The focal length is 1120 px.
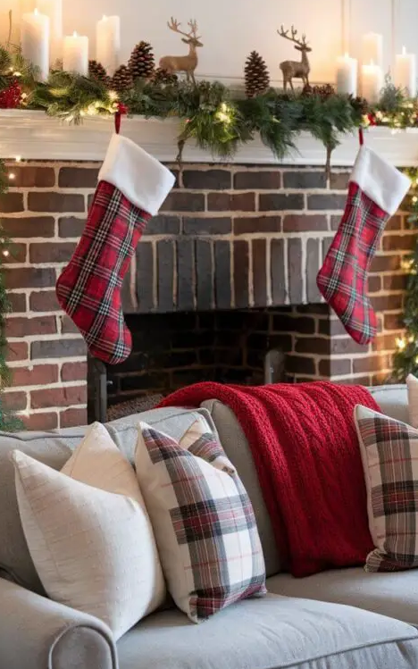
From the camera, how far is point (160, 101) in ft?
11.5

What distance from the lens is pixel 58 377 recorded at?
3535 mm

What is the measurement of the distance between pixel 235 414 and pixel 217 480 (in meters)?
0.42

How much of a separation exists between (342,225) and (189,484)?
1696 mm

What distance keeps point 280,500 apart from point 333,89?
1800 millimetres

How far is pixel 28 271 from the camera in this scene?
3.45 metres

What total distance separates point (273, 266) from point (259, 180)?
12.2 inches

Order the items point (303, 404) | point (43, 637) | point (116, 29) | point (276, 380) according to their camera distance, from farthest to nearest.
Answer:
point (276, 380) → point (116, 29) → point (303, 404) → point (43, 637)

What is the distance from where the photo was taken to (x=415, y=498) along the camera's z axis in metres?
2.78

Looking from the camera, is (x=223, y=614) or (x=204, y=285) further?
(x=204, y=285)

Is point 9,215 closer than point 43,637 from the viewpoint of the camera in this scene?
No

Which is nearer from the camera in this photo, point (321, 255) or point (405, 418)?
point (405, 418)

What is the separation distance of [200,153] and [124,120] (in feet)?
1.16

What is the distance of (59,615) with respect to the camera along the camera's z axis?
6.64ft

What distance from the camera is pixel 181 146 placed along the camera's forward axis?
364cm

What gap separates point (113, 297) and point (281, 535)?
3.17 ft

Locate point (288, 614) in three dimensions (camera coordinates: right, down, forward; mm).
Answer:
(168, 590, 2370)

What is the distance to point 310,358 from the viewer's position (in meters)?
4.28

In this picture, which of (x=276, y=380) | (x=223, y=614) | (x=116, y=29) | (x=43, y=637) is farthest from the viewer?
(x=276, y=380)

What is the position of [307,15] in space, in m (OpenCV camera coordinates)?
(0.36, -1.16, 4.08)

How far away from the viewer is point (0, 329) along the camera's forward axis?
11.1 feet

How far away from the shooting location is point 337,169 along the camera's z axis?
4133 millimetres

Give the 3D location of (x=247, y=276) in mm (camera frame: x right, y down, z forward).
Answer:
(137, -204, 3949)
